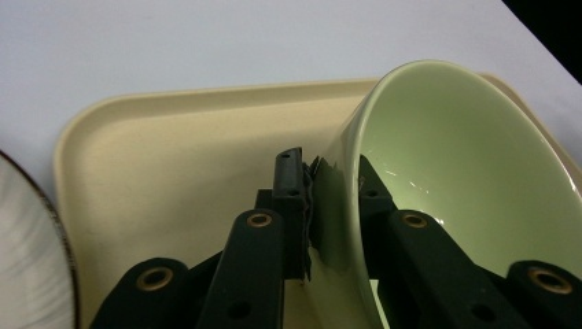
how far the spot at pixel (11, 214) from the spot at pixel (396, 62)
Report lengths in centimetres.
28.3cm

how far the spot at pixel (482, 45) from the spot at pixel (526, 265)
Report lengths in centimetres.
39.5cm

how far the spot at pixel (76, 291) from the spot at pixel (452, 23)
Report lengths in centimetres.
43.7cm

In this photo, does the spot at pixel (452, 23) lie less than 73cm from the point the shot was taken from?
yes

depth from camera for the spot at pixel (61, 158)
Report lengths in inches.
4.8in

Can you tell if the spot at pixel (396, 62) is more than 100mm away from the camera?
yes

